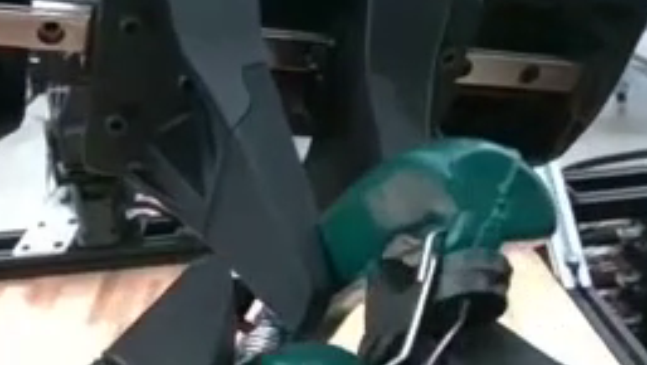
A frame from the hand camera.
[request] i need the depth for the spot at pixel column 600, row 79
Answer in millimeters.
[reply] 218 mm.
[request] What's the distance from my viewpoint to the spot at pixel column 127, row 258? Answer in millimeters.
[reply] 707 mm.
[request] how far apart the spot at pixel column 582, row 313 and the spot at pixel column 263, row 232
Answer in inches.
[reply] 20 in.
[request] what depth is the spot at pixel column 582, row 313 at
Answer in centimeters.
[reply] 59 cm.
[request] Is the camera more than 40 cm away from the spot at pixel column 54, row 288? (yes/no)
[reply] Yes.
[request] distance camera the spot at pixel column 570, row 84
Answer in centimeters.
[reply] 22 cm.
